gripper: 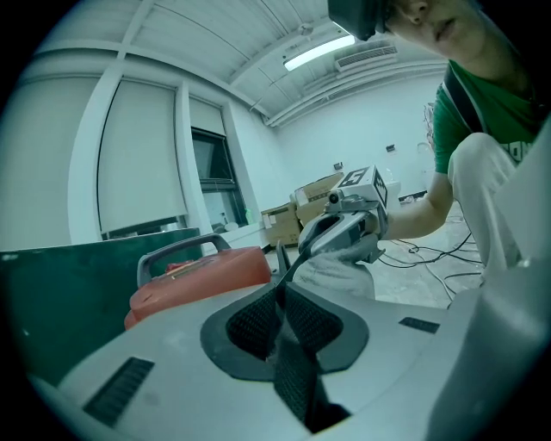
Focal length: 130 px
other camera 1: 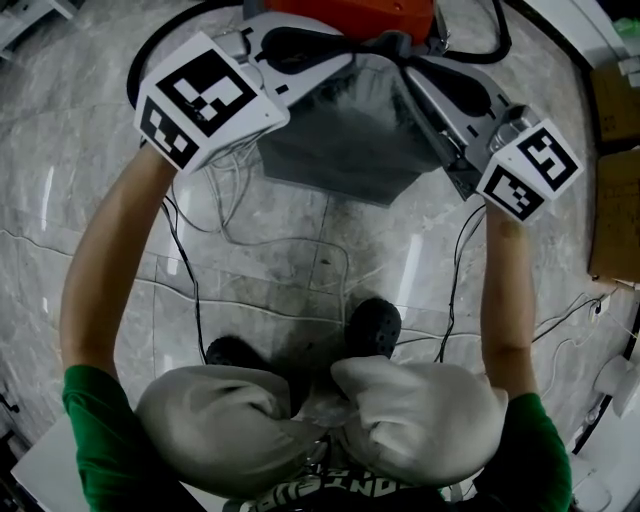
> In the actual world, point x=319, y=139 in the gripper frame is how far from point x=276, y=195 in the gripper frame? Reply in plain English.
Around 1.59 m.
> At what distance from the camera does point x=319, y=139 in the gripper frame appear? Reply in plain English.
Around 2.43 m.
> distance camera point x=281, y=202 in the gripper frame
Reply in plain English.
Depth: 2.26 m.
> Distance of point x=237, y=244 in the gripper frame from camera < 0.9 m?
no
